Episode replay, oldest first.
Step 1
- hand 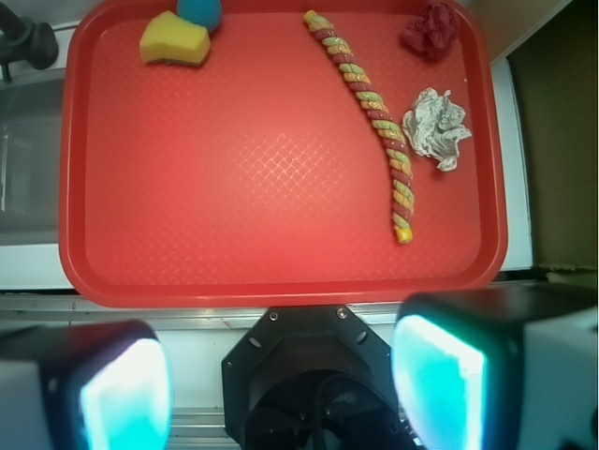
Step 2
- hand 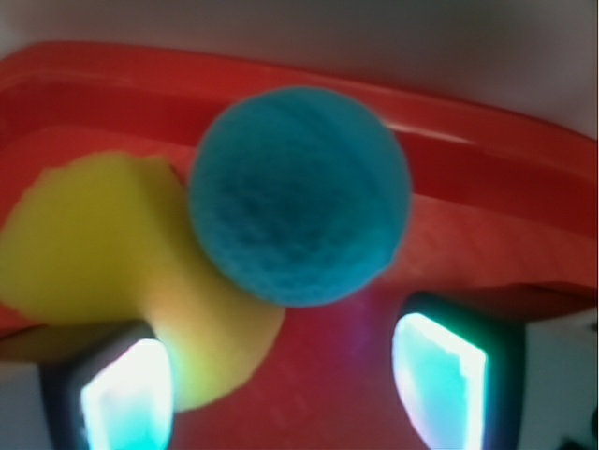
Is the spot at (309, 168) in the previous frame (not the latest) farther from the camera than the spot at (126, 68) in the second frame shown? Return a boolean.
True
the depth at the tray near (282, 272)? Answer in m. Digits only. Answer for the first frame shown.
0.281
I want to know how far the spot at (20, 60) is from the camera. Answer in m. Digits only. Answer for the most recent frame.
0.093
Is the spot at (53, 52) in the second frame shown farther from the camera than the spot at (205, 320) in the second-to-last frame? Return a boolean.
False
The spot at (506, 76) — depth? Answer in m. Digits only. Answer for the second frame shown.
0.082
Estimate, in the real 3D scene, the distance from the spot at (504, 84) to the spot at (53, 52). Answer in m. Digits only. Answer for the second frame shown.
0.140
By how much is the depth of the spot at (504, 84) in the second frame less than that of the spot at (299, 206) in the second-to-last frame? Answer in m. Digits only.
0.201
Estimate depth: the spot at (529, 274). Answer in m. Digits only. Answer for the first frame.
0.305
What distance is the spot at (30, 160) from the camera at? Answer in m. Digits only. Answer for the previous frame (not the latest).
0.300
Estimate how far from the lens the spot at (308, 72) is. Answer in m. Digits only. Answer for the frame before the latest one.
0.289
